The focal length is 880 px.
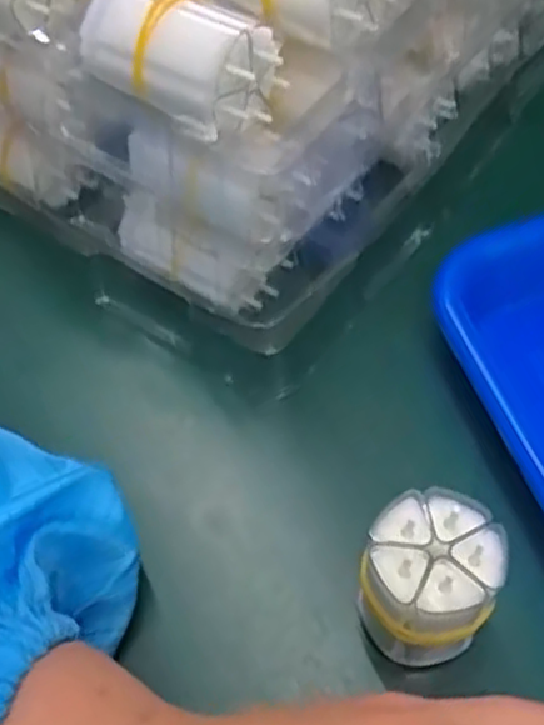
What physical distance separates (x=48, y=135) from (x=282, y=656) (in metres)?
0.226

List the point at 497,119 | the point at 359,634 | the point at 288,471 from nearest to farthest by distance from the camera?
the point at 359,634, the point at 288,471, the point at 497,119

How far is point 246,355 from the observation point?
1.135 feet

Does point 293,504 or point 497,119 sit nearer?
point 293,504

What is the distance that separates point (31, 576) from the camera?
0.252 metres

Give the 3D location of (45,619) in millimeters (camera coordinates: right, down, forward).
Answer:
(-66, 75, 249)

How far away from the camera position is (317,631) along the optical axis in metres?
0.295

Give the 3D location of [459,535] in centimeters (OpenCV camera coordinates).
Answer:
(5.4, 5.0, 24.9)

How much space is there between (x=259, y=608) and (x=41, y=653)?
0.284 ft

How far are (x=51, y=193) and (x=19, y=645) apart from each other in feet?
0.701

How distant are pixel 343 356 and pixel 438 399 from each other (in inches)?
1.66

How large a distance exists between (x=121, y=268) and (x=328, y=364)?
0.300 ft

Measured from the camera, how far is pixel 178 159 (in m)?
0.309

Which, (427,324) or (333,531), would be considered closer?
(333,531)

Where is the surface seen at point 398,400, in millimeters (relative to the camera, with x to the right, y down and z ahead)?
(51, 16, 351)

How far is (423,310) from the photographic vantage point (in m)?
0.371

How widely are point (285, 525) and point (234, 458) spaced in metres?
0.034

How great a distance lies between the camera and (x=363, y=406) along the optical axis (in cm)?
34.7

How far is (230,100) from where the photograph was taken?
28.3 cm

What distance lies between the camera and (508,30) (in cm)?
40.8

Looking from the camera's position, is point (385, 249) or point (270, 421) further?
point (385, 249)

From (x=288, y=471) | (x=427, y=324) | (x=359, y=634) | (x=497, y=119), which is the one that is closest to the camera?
(x=359, y=634)

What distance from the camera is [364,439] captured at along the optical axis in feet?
1.113
